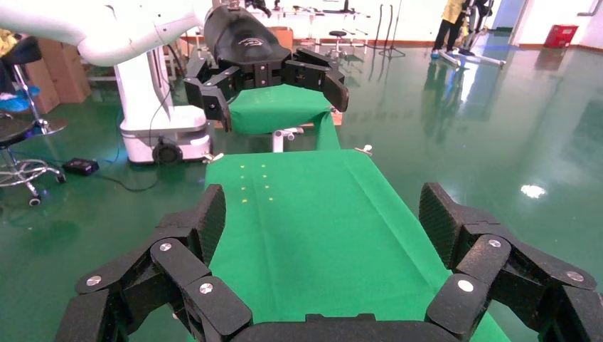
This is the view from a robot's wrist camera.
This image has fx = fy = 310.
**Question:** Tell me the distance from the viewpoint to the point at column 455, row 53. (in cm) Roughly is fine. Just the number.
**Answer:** 430

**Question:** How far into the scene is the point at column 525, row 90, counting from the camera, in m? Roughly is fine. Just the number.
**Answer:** 3.30

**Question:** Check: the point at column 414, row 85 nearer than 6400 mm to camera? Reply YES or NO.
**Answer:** YES.

